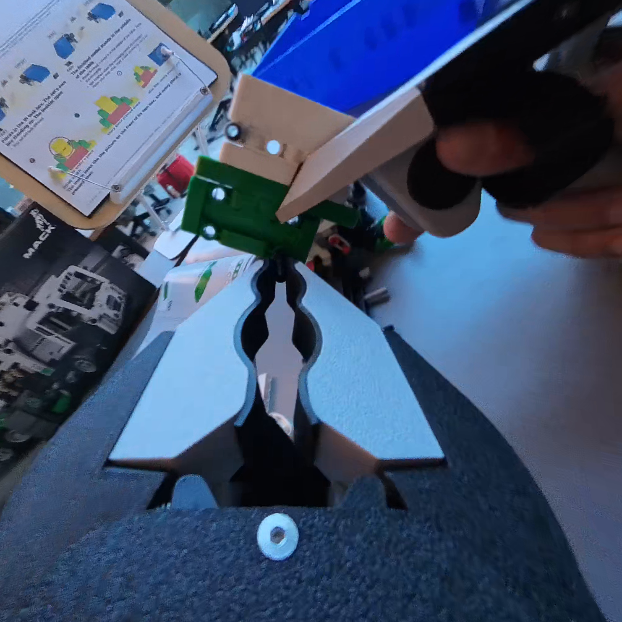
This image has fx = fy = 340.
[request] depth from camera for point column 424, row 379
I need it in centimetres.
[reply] Approximately 8.5 centimetres.
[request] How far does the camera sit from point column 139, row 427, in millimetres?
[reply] Estimated at 68 millimetres.
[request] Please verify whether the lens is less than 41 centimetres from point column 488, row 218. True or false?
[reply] true
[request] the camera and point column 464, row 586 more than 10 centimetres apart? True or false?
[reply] false
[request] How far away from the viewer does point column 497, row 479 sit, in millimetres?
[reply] Roughly 65 millimetres.
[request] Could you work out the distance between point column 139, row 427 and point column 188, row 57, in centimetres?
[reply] That's roughly 58.9 centimetres.
